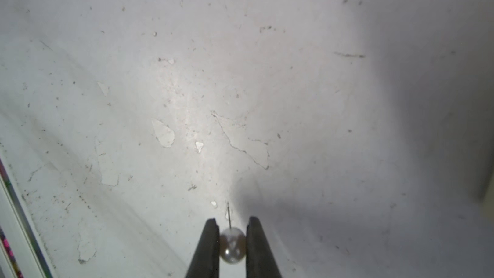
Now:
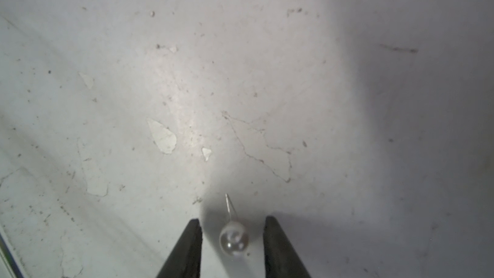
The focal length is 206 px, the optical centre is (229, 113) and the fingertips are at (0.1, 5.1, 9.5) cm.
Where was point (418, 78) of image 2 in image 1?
[367, 78]
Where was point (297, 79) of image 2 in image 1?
[270, 82]
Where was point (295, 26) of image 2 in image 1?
[266, 40]
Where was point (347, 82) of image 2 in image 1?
[310, 84]
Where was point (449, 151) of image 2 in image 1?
[398, 138]
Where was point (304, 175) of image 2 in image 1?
[279, 162]
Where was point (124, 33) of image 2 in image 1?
[133, 49]
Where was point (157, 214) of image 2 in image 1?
[159, 200]
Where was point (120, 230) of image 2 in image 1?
[128, 215]
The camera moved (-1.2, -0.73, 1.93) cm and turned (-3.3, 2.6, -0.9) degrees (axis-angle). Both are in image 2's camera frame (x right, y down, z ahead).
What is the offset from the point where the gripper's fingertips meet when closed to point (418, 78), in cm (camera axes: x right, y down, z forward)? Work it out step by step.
Match in image 1: (367, 78)
Lens distortion: small
Corrected for the turn = (367, 78) rotated by (3.3, -2.6, 0.9) degrees = (356, 69)
Disparity in x = 356 − 418 = -62 px
Pixels from centre = 356 − 229 = 127 px
Depth = (focal length × move right − pixels from centre × move ahead) / disparity = (206 × (-1.2) − 127 × 1.93) / (-62) = (-247.2 − 245.11) / (-62) = -492.31 / (-62) = 7.9 cm
Right of the camera = (x − centre x) × depth / focal length = (418 − 229) × 7.9 / 206 = 7.2 cm
Down from the camera = (y − centre y) × depth / focal length = (78 − 113) × 7.9 / 206 = -1.3 cm
Offset = (right, down, depth) − fingertips = (7.2, -1.3, 7.9) − (0.1, 5.1, 9.5) = (7.1, -6.4, -1.6) cm
Is that point where the fingertips would close? no
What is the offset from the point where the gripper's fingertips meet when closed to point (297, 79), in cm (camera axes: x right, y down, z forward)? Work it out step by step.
Match in image 1: (270, 82)
Lens distortion: small
Corrected for the turn = (270, 82) rotated by (3.3, -2.6, 0.9) degrees = (261, 71)
Disparity in x = 261 − 297 = -36 px
Pixels from centre = 261 − 229 = 32 px
Depth = (focal length × move right − pixels from centre × move ahead) / disparity = (206 × (-1.2) − 32 × 1.93) / (-36) = (-247.2 − 61.76) / (-36) = -308.96 / (-36) = 8.6 cm
Right of the camera = (x − centre x) × depth / focal length = (297 − 229) × 8.6 / 206 = 2.8 cm
Down from the camera = (y − centre y) × depth / focal length = (79 − 113) × 8.6 / 206 = -1.4 cm
Offset = (right, down, depth) − fingertips = (2.8, -1.4, 8.6) − (0.1, 5.1, 9.5) = (2.7, -6.5, -0.9) cm
Is that point where the fingertips would close? no
